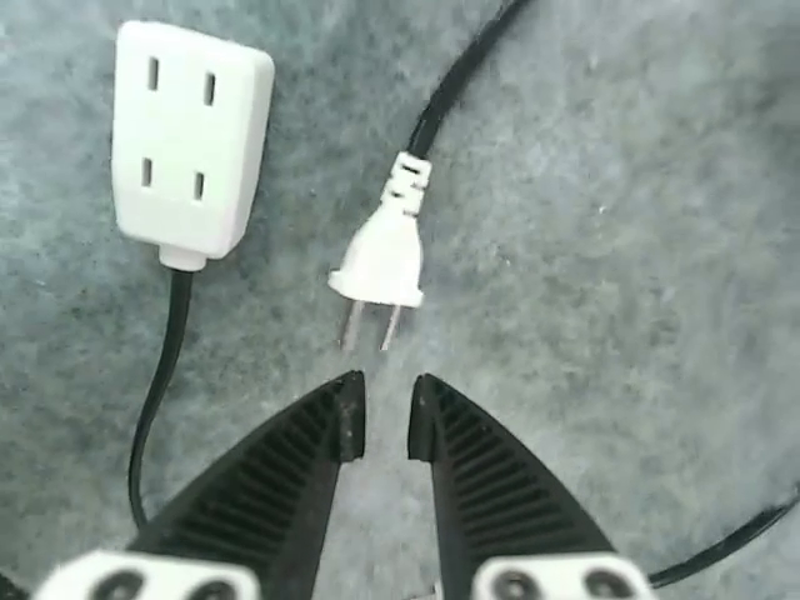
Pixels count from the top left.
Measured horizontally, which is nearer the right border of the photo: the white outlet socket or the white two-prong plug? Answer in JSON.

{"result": "the white two-prong plug"}

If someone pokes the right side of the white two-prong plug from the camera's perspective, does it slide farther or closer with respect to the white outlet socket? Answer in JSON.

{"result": "closer"}

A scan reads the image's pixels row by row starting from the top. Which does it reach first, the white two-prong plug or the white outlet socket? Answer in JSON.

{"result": "the white outlet socket"}

